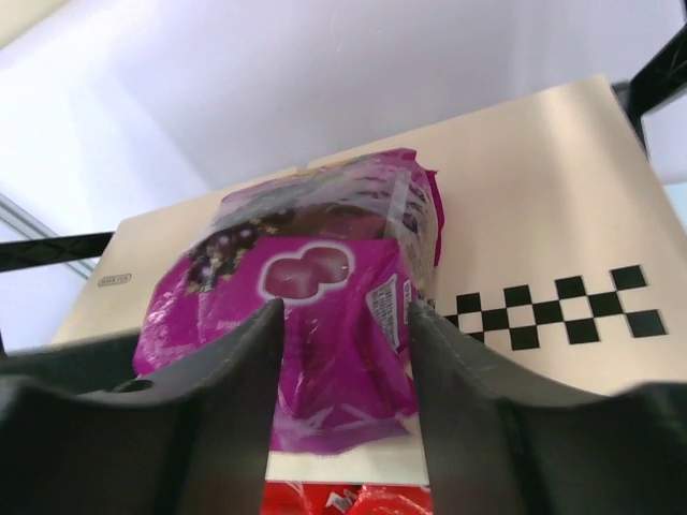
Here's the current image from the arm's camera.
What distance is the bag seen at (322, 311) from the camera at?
0.16 meters.
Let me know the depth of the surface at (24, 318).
0.76 meters.
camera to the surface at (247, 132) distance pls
0.52 meters.
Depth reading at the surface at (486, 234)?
0.24 meters.
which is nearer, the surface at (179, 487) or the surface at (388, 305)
The surface at (179, 487).
